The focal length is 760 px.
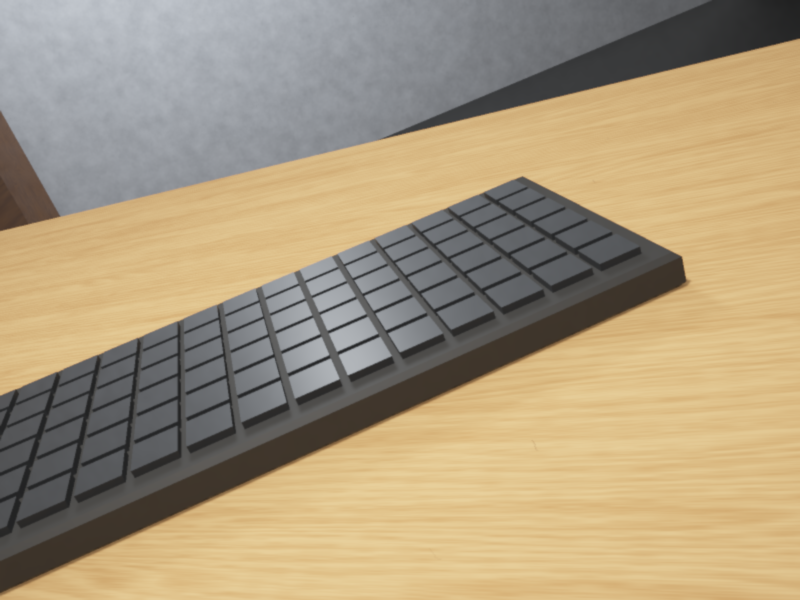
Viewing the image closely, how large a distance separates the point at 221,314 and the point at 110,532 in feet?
0.406

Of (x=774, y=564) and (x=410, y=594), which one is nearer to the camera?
(x=774, y=564)

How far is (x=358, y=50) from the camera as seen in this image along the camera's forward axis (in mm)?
3223

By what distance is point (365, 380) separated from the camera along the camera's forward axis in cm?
25.1

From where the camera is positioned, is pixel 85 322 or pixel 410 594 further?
pixel 85 322

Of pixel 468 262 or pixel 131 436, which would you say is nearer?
pixel 131 436

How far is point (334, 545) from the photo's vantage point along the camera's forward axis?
20.8 centimetres

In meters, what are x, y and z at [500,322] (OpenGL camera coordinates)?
(0.034, -0.008, -0.255)

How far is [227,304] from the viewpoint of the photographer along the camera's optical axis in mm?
342

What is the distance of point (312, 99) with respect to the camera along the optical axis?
3232 mm

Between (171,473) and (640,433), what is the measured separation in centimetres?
14.3

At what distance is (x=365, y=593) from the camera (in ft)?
0.620

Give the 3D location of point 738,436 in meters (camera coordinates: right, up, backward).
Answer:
(0.087, -0.035, -0.194)

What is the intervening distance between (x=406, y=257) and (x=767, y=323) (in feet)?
0.481

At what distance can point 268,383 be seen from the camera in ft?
0.872

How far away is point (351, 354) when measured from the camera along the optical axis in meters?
0.263

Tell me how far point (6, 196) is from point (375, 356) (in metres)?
1.121
